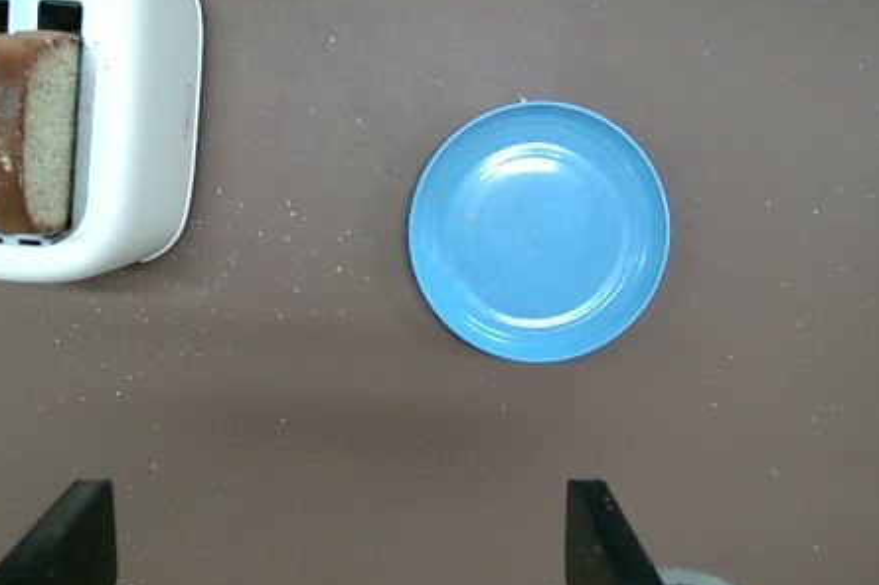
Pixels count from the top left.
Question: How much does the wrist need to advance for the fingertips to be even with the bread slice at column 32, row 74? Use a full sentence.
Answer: Along the tool axis, the bread slice at column 32, row 74 sits beyond the tool tip by 20.8 cm.

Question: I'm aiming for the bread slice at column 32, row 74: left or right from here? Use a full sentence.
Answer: The lateral correction needed for the bread slice at column 32, row 74 is to the left.

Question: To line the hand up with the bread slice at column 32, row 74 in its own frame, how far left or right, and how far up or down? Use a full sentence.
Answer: In the gripper's own frame, pointing the fingers straight at the bread slice at column 32, row 74 calls for a shift of 16.1 cm to the left and 10.7 cm up.

